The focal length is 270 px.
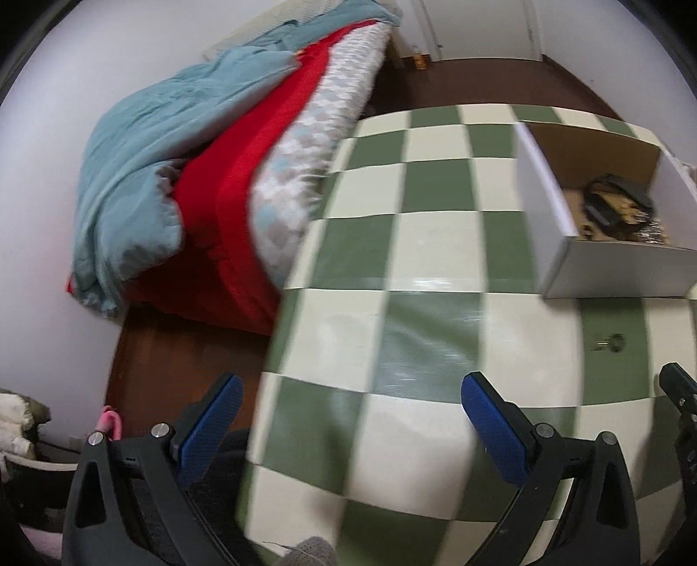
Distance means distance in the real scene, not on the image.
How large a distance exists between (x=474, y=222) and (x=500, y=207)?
0.102 feet

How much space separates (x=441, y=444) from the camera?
0.143m

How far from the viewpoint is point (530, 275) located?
166 millimetres

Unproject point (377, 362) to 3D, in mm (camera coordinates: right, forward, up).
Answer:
(19, 184, -47)

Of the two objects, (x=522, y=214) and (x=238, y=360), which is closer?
(x=522, y=214)

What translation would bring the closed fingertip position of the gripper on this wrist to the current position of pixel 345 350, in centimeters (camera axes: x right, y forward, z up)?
(-0.3, 6.7, -0.6)

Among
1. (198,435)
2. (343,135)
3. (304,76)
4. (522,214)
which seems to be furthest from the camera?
(304,76)

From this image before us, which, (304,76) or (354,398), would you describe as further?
(304,76)

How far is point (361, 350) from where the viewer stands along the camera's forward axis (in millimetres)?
193

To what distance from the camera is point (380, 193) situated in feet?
0.844

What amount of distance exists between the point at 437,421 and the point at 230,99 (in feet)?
2.194

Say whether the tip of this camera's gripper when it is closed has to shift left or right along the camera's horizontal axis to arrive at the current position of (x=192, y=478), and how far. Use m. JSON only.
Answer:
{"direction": "left", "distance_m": 0.049}

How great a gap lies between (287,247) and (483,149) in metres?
0.261

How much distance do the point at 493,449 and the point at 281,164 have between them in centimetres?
37.8

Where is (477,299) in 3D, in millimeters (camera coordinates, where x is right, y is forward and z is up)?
(91, 176, -3)

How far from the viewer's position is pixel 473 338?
16.5 cm

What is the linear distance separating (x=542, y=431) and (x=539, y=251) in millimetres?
137

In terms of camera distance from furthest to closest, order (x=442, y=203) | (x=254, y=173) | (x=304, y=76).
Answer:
(x=304, y=76)
(x=254, y=173)
(x=442, y=203)

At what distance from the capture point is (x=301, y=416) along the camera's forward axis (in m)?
0.185

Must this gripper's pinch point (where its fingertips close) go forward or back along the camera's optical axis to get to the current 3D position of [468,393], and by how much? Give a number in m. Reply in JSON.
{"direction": "back", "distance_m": 0.025}

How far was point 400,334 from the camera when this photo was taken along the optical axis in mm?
187

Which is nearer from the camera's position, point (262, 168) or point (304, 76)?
point (262, 168)

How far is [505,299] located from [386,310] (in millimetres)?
89

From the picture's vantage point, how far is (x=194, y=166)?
392mm

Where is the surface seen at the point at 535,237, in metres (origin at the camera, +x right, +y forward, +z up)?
(0.137, 0.160, 0.043)

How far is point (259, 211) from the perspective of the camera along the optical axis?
30.8 cm

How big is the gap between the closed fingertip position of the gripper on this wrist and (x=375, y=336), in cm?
6.5
